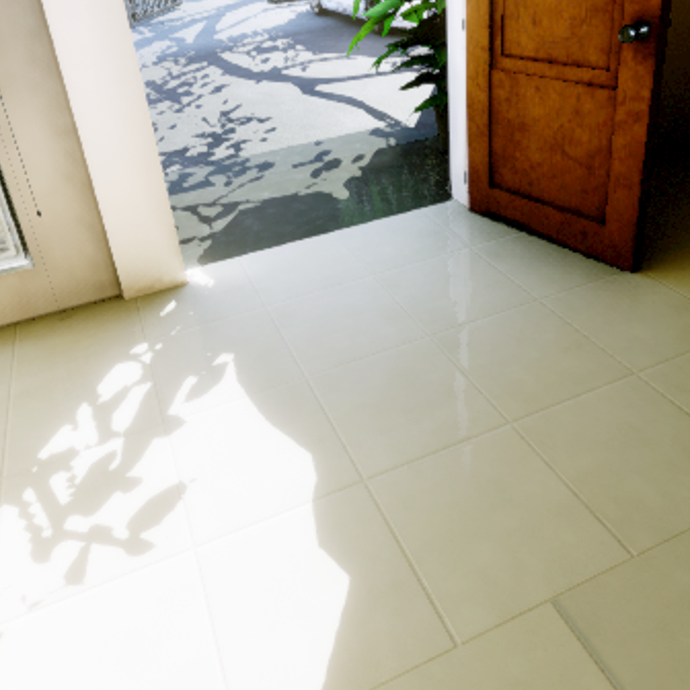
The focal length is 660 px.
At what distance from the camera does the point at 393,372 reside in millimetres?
2388

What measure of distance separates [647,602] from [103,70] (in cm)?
244

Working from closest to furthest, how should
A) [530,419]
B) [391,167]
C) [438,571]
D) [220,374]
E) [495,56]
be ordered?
[438,571]
[530,419]
[220,374]
[495,56]
[391,167]

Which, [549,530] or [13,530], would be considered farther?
[13,530]

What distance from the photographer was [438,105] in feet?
12.6

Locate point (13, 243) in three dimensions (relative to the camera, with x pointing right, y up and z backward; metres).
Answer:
(-1.36, 0.43, -2.67)

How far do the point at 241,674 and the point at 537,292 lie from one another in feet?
5.78

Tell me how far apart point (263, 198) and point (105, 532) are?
2273 millimetres

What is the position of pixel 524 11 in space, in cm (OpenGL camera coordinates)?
(77, 142, -257)

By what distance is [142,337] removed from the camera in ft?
8.90

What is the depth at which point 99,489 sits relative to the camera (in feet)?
6.85

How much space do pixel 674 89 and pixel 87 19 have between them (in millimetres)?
3162

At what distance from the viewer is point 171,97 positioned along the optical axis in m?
7.31

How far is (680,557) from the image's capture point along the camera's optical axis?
5.67ft

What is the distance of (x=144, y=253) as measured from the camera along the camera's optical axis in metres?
2.88

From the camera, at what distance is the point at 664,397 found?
7.10 ft

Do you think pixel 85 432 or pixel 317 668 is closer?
pixel 317 668

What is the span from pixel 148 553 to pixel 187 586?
16 centimetres

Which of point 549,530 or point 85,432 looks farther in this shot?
point 85,432

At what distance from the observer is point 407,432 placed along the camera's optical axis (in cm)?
215

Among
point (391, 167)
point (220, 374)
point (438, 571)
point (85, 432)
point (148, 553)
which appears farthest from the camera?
point (391, 167)

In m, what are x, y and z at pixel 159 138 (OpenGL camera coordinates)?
(-1.78, 1.99, -6.04)

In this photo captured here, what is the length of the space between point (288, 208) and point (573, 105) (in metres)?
1.65
